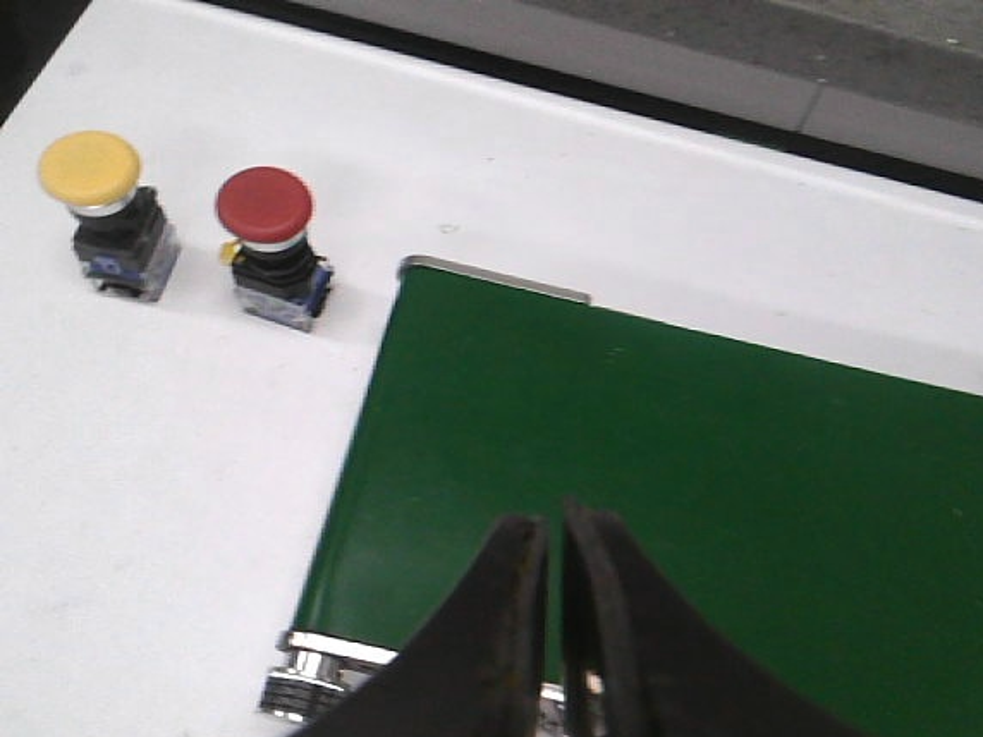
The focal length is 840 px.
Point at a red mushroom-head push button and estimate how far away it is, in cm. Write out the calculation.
Location: (270, 231)
Endpoints: (215, 205), (313, 205)
Size in pixels = 313 - 215 = 98 px
Physical size: about 3.8 cm
Depth = focal length * physical size / size in pixels = 840 * 3.8 / 98 = 32.6 cm
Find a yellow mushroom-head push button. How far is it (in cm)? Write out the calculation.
Location: (100, 188)
Endpoints: (73, 134), (151, 300)
Size in pixels = sqrt((151 - 73)^2 + (300 - 134)^2) = 183 px
Physical size: about 7.9 cm
Depth = focal length * physical size / size in pixels = 840 * 7.9 / 183 = 36.3 cm
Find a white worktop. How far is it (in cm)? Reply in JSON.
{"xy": [153, 497], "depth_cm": 35.5}
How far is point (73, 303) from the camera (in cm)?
39.2
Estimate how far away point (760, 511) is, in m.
0.316
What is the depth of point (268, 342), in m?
0.395
